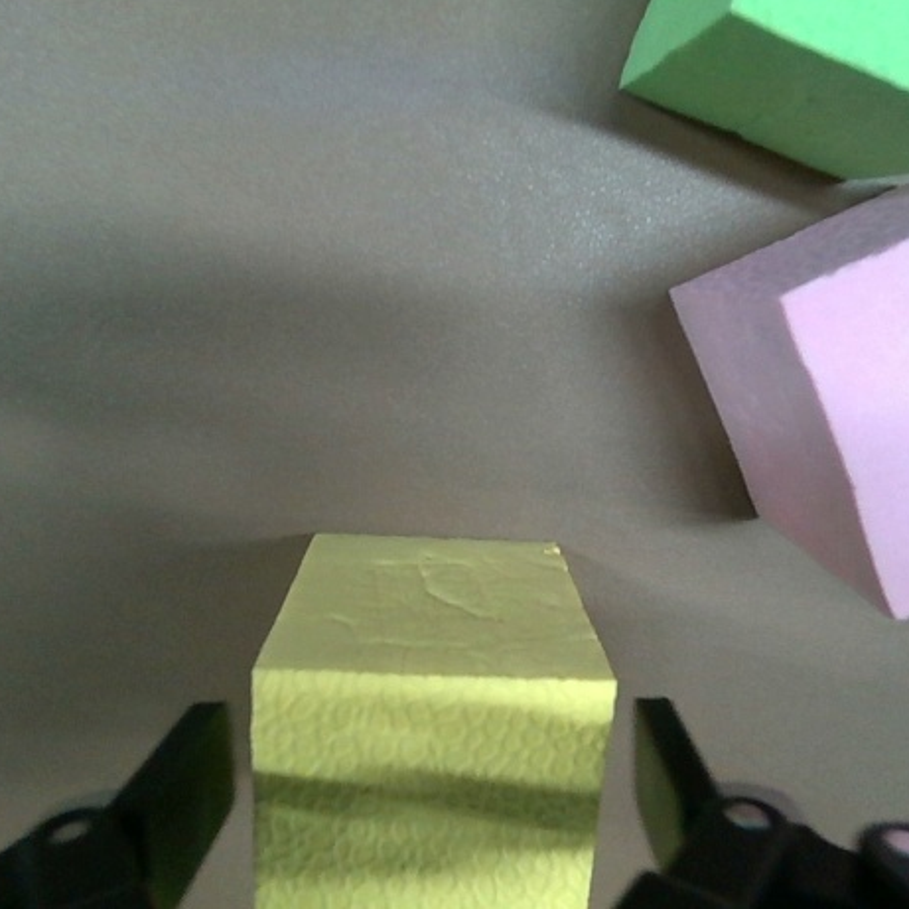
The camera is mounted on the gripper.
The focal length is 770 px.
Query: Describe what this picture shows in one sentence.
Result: A yellow block sits between the two dark fingers of a gripper on a grey-brown surface, with a pink block and a green block off to the right.
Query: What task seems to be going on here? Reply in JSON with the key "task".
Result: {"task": "picking up or placing a yellow block with a gripper"}
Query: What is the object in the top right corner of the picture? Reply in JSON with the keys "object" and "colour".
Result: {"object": "block", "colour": "green"}
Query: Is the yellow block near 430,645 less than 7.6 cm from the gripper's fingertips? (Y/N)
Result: Y
